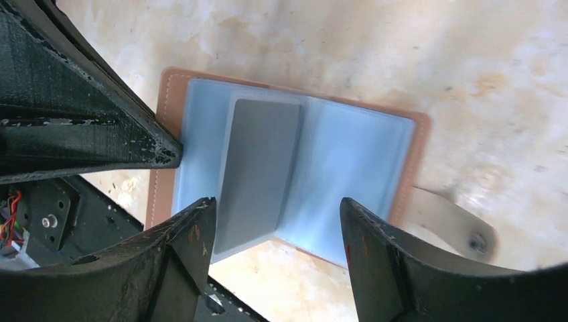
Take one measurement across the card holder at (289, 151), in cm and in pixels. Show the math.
Physical size ≈ 12.1 cm
Edges: (180, 165), (393, 199)
Size in pixels = √((393 − 180)² + (199 − 165)²) = 216 px
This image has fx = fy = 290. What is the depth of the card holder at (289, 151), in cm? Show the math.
Distance = focal length × physical size ÷ size in pixels = 290 × 12.1 ÷ 216 = 16.2 cm
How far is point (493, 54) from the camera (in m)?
0.146
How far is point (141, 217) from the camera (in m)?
0.247
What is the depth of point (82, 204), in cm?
27.0
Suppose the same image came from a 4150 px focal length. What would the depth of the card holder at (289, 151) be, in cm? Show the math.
Distance = focal length × physical size ÷ size in pixels = 4150 × 12.1 ÷ 216 = 232.5 cm
